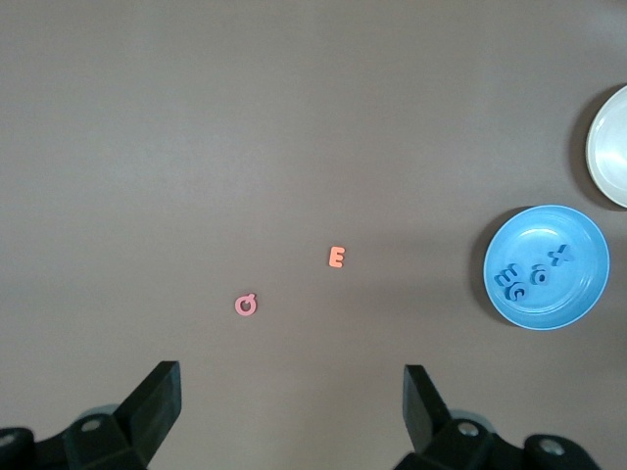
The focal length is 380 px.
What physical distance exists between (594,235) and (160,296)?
0.69 m

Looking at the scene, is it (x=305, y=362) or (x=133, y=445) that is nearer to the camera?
(x=133, y=445)

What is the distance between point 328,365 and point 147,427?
52.7 cm

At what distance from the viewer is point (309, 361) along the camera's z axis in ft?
2.04

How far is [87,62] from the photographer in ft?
1.85

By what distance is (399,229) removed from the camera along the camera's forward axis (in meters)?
0.60

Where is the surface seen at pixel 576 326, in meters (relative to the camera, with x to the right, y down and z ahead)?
(0.429, 0.144, 0.621)

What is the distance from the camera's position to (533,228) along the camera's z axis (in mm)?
594

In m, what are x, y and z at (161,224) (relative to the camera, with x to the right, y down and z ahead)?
(-0.243, -0.023, 0.593)

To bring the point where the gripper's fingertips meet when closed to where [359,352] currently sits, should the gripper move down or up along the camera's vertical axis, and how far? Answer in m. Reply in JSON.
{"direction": "down", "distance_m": 0.124}

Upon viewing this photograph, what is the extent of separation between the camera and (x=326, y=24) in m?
0.56

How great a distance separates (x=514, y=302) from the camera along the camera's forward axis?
1.981ft

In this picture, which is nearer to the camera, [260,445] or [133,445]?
[133,445]

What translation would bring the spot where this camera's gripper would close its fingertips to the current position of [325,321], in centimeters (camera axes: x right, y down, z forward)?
(2.5, 7.1, 45.0)

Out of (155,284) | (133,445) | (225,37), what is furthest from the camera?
(155,284)

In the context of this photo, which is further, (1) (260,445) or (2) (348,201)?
(1) (260,445)

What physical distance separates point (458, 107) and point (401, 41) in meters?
0.13

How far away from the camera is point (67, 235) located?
59.2cm

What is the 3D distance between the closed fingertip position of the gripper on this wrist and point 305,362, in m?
0.48

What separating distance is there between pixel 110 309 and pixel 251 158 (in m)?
0.33

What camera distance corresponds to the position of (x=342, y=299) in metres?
0.61

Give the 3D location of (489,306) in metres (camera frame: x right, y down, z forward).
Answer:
(0.281, 0.110, 0.615)

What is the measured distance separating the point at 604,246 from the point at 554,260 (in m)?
0.07

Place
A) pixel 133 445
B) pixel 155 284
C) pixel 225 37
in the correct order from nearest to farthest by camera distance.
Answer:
pixel 133 445 → pixel 225 37 → pixel 155 284

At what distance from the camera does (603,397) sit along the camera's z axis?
25.03 inches

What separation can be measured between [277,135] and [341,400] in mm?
442

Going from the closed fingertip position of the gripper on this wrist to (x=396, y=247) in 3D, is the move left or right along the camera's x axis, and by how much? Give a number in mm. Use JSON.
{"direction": "right", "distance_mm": 136}
